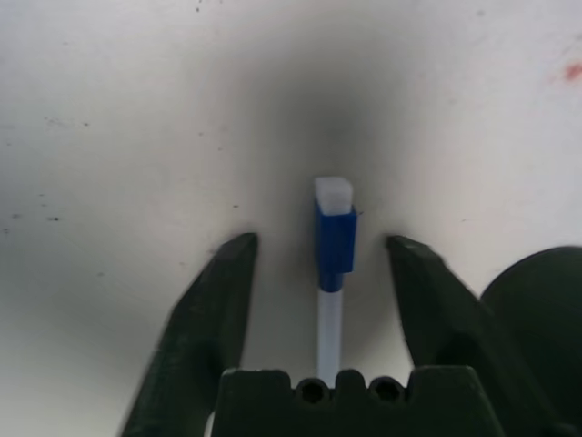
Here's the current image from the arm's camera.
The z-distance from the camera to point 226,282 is 9 cm.
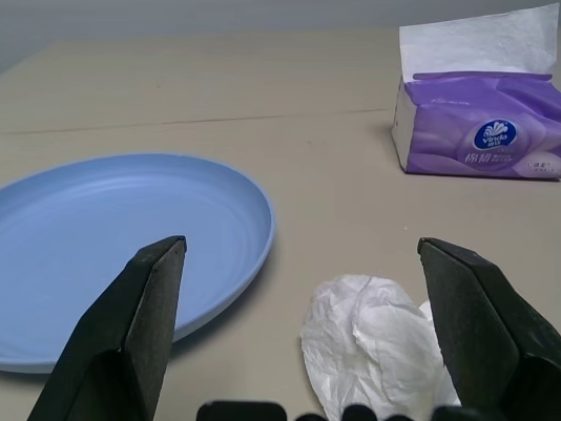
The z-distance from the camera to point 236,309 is 21 cm.
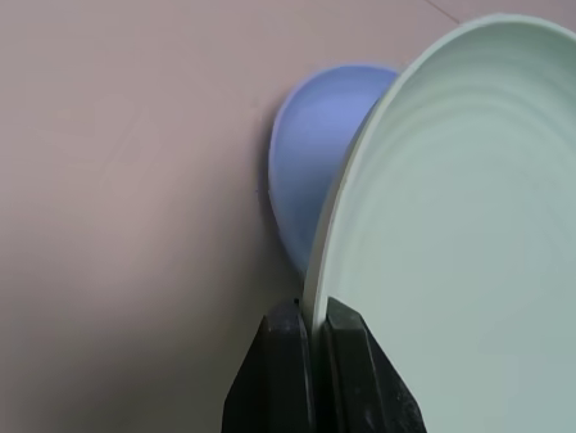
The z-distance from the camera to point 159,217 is 23 cm.
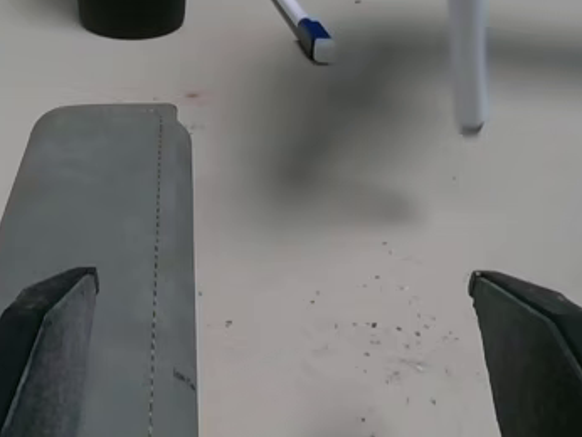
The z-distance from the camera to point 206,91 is 31 cm.
